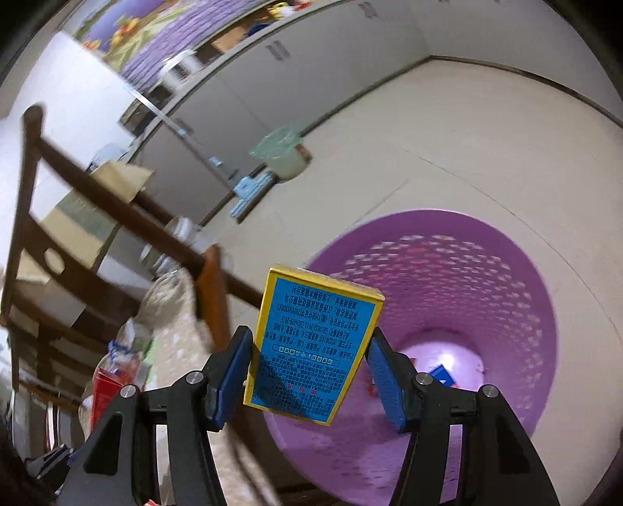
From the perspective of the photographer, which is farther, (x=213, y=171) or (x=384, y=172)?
(x=213, y=171)

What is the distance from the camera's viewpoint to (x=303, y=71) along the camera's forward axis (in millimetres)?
1094

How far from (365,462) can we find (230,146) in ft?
5.041

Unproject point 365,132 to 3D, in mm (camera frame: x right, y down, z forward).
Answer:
(301, -697, 1055)

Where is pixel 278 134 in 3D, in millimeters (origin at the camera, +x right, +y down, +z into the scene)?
(-155, -725, 1148)

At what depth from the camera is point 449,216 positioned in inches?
6.06

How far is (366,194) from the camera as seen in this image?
0.837 metres

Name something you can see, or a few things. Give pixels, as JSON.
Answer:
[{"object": "purple basket", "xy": [518, 273]}, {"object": "small blue packet", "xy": [442, 376]}]

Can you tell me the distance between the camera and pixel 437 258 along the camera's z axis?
7.97 inches

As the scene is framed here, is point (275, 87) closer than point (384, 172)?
No

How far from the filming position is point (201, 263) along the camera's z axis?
0.313 m

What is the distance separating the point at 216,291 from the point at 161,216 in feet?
3.108

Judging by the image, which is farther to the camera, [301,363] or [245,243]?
[245,243]

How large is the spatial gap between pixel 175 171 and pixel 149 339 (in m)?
1.291

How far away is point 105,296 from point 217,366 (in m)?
0.376

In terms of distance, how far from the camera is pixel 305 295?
0.329ft

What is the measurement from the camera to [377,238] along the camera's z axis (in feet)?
0.678

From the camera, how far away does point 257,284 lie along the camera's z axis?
934 millimetres
